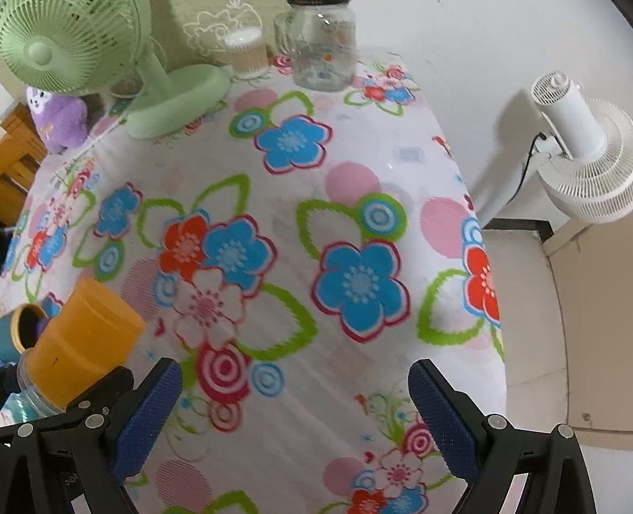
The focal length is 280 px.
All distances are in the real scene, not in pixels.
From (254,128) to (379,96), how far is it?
17.0cm

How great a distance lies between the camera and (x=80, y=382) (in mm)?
105

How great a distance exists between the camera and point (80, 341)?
0.366 feet

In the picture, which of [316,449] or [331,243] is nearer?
[316,449]

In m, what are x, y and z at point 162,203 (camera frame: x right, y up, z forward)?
(-0.169, 0.063, 0.277)

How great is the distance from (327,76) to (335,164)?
136 millimetres

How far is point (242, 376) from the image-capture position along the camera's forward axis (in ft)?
0.672

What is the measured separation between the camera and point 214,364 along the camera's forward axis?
0.688ft

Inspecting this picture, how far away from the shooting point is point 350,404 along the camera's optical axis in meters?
0.194

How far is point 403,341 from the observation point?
0.211 meters

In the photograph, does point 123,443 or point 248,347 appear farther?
point 248,347

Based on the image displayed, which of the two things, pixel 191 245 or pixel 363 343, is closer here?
pixel 363 343

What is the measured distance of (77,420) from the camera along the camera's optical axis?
0.243 ft

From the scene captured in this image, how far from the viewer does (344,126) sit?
305 mm

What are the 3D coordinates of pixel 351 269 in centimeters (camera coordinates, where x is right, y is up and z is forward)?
(2.9, -1.1, 23.6)

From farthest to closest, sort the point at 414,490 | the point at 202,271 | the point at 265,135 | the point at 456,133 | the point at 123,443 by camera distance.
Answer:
1. the point at 456,133
2. the point at 265,135
3. the point at 202,271
4. the point at 414,490
5. the point at 123,443

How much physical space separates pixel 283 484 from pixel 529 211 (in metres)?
1.262

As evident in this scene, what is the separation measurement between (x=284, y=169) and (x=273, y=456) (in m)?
0.267

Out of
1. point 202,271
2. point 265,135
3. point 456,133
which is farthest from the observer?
point 456,133

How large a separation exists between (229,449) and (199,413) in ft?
0.130

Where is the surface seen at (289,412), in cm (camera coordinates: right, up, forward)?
(-1.9, -11.9, 19.3)

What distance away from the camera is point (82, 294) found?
12.0 cm

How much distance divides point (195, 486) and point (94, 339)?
16.2 centimetres
